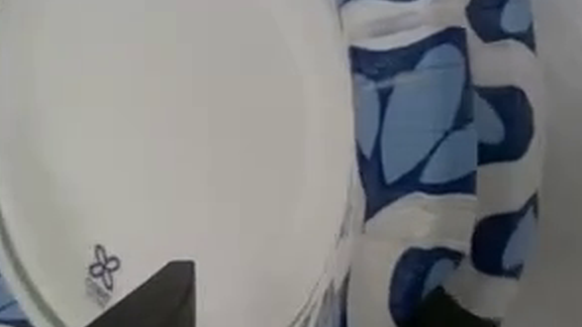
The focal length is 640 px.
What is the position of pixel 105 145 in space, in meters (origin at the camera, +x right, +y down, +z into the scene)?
(-0.053, -0.005, 0.176)

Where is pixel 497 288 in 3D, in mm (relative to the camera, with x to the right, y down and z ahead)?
(30, 18, 96)

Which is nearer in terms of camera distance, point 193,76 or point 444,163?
point 444,163

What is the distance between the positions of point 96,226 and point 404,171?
117mm

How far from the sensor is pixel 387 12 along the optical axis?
86 mm

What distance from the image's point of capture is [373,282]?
88mm

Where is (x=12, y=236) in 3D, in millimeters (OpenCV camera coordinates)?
(-83, 22, 183)

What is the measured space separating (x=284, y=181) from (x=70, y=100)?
71 millimetres

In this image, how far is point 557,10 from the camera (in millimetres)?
158

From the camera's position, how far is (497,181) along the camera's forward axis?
93 millimetres

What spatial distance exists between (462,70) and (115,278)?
12.4 cm

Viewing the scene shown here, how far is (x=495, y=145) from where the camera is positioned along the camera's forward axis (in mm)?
92

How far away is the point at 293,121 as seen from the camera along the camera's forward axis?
5.92 inches

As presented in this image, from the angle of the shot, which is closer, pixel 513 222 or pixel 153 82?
pixel 513 222

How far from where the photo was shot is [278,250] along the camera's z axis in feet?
0.51

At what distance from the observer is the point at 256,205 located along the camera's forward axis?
0.16 metres

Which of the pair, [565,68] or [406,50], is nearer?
[406,50]

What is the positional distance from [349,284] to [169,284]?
26mm

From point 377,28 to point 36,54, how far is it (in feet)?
0.42

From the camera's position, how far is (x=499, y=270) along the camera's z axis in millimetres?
96
